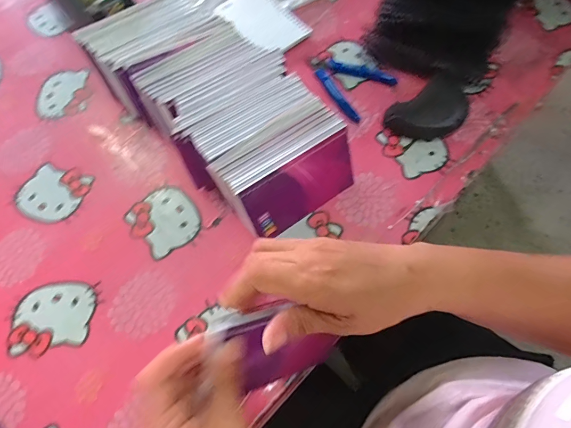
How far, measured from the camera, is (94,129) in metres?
0.457

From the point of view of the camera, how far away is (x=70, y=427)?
0.327 m

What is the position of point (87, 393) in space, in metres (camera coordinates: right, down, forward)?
(-0.186, 0.169, 0.338)

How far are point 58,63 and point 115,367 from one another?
0.428m

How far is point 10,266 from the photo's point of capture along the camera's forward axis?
1.276 feet

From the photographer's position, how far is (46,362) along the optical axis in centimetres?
34.9

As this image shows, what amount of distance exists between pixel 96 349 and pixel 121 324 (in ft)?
0.103

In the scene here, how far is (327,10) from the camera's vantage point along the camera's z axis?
1.782 feet

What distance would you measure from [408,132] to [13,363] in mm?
487

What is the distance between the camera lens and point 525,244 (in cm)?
131.0

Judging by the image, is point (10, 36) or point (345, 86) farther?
point (10, 36)

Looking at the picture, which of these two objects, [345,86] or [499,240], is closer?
[345,86]

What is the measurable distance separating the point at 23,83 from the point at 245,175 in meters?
0.384

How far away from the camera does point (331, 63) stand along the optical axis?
0.489 meters

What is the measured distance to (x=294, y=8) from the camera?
21.47 inches

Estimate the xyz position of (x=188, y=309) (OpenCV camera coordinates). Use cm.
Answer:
(-9.9, 9.7, 36.9)

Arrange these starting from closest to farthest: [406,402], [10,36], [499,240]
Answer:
[406,402]
[10,36]
[499,240]

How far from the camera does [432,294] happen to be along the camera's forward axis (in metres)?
0.242

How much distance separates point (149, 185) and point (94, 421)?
24.4 cm

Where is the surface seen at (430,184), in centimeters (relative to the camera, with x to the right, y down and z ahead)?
(16.6, -3.4, 42.2)

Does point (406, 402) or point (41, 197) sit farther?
point (41, 197)

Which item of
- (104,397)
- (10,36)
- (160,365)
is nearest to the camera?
(160,365)

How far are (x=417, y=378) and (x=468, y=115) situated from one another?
1.043 feet
